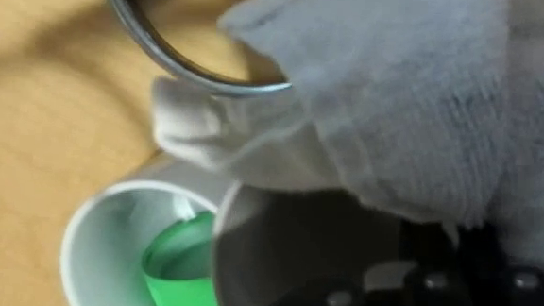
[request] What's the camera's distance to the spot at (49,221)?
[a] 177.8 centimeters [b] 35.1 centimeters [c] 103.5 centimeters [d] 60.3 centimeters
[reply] b
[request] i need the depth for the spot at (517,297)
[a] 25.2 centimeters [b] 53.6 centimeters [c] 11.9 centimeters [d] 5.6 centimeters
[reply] c
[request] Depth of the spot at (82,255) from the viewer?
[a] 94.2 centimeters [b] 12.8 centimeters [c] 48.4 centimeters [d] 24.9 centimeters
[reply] d
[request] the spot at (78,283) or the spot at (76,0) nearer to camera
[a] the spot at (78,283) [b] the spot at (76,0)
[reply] a
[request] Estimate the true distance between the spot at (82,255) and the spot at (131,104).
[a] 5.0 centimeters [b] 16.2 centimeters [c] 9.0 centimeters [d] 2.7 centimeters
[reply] c
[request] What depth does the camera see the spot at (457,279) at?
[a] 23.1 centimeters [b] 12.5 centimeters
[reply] b
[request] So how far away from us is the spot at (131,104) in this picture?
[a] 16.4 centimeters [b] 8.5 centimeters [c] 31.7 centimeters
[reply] c
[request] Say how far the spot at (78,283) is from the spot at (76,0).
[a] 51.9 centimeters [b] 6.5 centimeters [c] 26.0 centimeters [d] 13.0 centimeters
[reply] d
